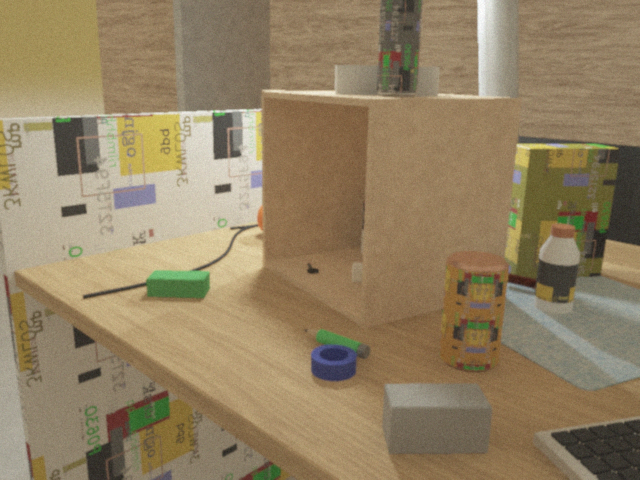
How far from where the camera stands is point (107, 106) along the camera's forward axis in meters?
5.725

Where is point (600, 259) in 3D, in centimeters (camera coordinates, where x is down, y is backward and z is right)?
(3.2, -96.1, 45.5)

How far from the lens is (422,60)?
4105 mm

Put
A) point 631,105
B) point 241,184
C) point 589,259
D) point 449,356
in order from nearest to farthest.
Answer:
point 449,356 → point 589,259 → point 241,184 → point 631,105

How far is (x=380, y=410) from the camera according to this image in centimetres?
57.3

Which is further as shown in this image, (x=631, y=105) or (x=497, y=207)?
(x=631, y=105)

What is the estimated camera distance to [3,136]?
0.899 meters

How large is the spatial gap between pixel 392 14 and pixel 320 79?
3.918 metres

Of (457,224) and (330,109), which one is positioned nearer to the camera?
(457,224)

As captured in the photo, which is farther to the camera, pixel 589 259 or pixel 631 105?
pixel 631 105

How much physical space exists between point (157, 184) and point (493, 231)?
2.021 ft

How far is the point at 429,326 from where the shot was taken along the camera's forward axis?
2.519 feet

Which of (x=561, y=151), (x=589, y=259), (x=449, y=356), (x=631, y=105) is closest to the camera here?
(x=449, y=356)

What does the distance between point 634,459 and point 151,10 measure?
5476 mm

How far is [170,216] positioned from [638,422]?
860 millimetres

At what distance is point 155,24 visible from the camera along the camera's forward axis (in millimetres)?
5204

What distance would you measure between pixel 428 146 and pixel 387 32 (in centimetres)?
15.0

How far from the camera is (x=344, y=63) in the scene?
4.399 meters

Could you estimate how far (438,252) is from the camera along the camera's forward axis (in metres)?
0.792

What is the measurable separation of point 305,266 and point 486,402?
1.633ft

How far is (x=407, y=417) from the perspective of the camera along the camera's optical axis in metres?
0.496

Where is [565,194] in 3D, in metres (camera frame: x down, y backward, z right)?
(-0.071, -0.920, 0.381)

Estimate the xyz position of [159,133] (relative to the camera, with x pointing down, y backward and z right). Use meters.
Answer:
(-0.195, -1.086, -0.294)
